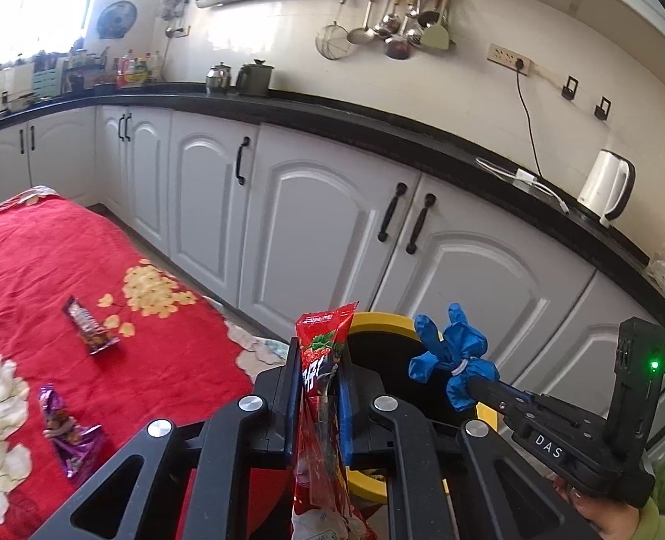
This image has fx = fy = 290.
**Question:** Looking at this photo, what's the depth of pixel (373, 404) in cm? Roughly is fine. Answer in a sentence.
**Answer:** Its depth is about 8 centimetres.

**Question:** So how far away from us is pixel (473, 371) in this picture in cm? Roughly is fine. Tell me briefly.
**Answer:** 20 centimetres.

**Question:** how far is pixel (388, 311) from pixel (327, 373) in real life
Measure in cm. Roughly is fine. Tell me briefly.
**Answer:** 58 centimetres or so.

